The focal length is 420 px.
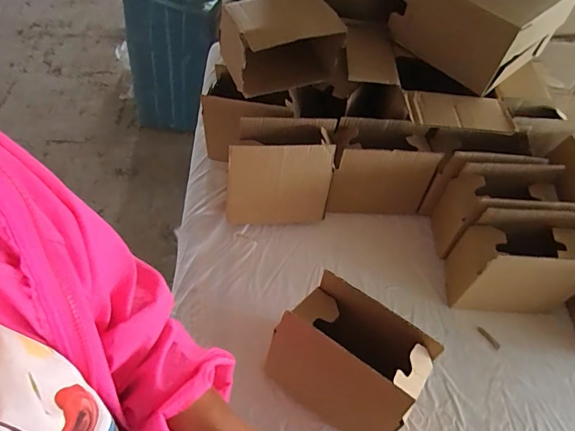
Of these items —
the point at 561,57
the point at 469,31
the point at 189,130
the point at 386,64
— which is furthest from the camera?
the point at 189,130

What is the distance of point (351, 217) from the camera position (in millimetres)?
803

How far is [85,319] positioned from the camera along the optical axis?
0.896 ft

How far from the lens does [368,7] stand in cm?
81.3

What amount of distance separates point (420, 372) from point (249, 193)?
15.16 inches

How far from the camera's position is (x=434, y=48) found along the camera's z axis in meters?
0.769

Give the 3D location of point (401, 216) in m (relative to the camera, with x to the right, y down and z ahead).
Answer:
(0.224, 0.001, 0.822)

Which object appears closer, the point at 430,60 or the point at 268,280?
the point at 268,280

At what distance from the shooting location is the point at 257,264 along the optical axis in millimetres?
729

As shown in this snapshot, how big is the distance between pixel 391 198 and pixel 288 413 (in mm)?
422

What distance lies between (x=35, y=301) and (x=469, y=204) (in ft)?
2.103

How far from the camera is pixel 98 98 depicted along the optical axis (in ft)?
6.824

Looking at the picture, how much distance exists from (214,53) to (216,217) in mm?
625

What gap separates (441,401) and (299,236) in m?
0.347

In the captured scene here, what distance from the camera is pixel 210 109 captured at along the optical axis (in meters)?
0.739

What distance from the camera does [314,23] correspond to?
709 millimetres

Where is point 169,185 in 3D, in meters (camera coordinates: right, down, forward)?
(-0.528, -0.136, 1.864)

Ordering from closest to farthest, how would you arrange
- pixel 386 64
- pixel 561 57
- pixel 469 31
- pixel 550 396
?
pixel 550 396 < pixel 469 31 < pixel 386 64 < pixel 561 57

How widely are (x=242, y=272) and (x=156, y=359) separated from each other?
38.9 centimetres

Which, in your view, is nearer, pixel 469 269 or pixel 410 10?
pixel 469 269

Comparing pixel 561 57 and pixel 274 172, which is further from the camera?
pixel 561 57

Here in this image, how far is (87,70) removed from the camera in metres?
2.173

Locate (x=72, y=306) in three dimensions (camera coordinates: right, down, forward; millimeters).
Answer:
(-135, 58, 264)
